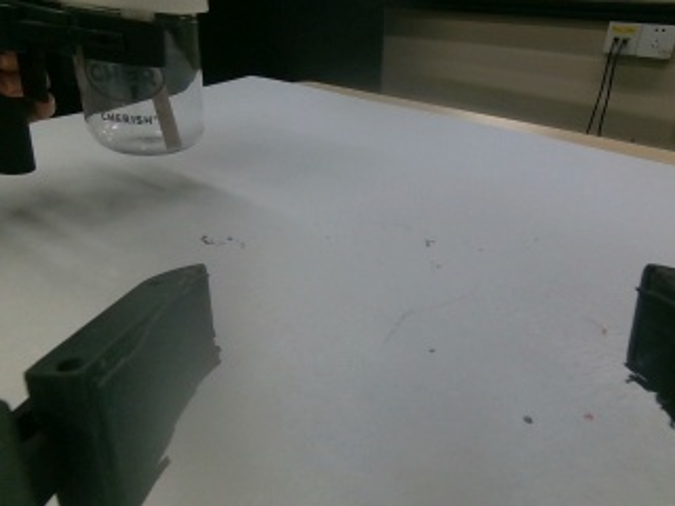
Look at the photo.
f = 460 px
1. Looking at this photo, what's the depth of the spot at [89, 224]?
30.6 cm
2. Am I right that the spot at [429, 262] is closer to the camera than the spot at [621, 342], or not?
No
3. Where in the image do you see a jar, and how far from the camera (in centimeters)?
[140, 89], 27.8 cm
